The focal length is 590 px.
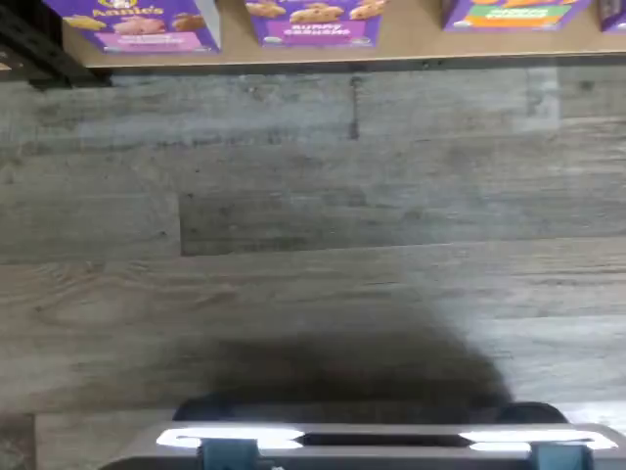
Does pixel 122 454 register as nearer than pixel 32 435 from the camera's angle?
Yes

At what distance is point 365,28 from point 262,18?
0.370 feet

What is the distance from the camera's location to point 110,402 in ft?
2.54

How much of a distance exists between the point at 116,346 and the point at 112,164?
239mm

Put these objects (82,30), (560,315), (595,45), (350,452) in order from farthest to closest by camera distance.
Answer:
1. (560,315)
2. (595,45)
3. (82,30)
4. (350,452)

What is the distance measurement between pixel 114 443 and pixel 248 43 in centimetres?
53.3

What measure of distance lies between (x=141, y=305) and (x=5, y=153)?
27.1 centimetres

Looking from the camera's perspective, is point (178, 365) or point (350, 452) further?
point (178, 365)

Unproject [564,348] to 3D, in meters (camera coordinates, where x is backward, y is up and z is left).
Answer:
(-0.763, -0.131, -0.313)

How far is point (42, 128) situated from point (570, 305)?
0.73 metres

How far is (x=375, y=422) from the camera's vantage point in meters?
0.76

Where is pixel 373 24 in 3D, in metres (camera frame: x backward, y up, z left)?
(-0.638, 0.237, -0.056)

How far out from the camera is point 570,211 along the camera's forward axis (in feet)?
2.53

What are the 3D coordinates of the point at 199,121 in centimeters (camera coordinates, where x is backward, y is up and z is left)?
(-78.1, 16.3, 16.2)

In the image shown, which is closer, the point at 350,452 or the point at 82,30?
the point at 350,452

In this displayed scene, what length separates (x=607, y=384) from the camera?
2.496 ft

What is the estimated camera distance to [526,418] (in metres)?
0.66

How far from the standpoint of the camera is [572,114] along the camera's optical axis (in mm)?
775

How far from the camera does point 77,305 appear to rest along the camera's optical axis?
0.78 metres

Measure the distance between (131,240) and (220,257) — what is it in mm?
119

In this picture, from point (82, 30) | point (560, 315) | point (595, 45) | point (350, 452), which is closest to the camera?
point (350, 452)

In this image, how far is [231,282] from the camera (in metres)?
0.77

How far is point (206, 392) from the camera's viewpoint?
0.77 meters
